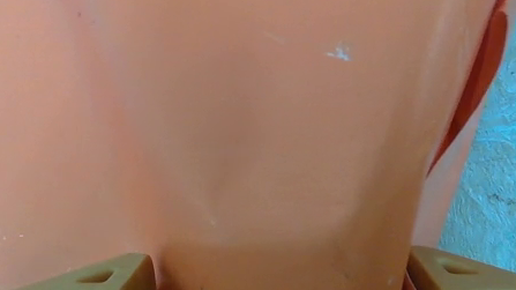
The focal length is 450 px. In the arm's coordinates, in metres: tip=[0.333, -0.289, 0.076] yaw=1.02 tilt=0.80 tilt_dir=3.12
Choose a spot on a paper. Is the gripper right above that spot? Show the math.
Paper: at (252, 61)
Spot straight below the gripper: (273, 268)
Offset right in the picture ≈ 0.008 m, after correcting for the viewing angle (in raw pixels, the point is left of the landing spot)
Offset up in the picture ≈ 0.037 m
Picture right, in the arm's axes = (cos(yaw), sin(yaw)) = (cos(1.02), sin(1.02)) = (0.523, 0.852)
Picture up, in the arm's axes = (-sin(yaw), cos(yaw)) = (-0.852, 0.523)
Move = offset right × picture right + offset up × picture up = 0.008 × (0.523, 0.852) + 0.037 × (-0.852, 0.523) = (-0.027, 0.026) m
New position = tip + move = (0.333, -0.289) + (-0.027, 0.026) = (0.306, -0.263) m
Length of the move = √((-0.027)² + 0.026²) = 0.037 m
Lined up (within 0.02 m)? 0.037 ≥ 0.02, so no
